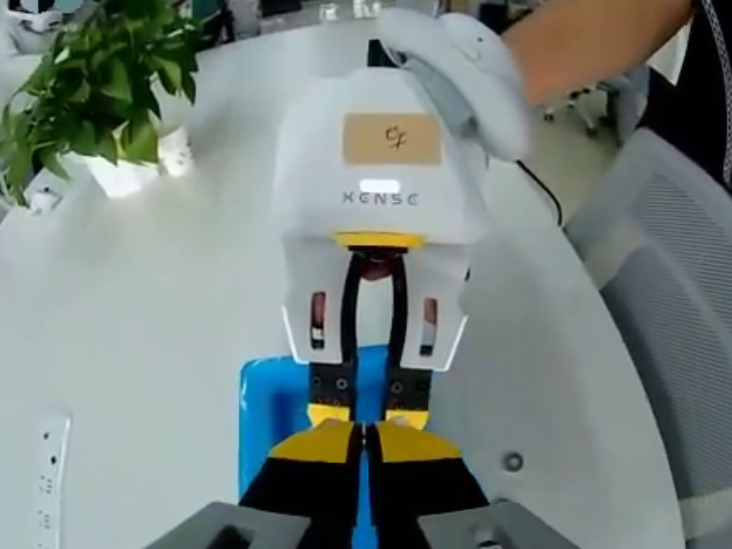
The Euclidean distance from the container located at 264,422 to pixel 614,256 measures 39 cm.
Going straight from pixel 273,4 to pixel 473,359 covers 582 cm.
In camera coordinates, the container located at 264,422 has a depth of 24 cm.
Seen from the camera, of pixel 273,4 and pixel 384,309 the further one is pixel 273,4.
Pixel 563,181 is at a depth of 156 cm.
Relative to the camera, pixel 392,111 sits at a depth of 9 cm.
The vector from pixel 563,181 to pixel 384,309 has a length of 167 cm.
Looking through the camera, pixel 473,359 is about 28 cm away.
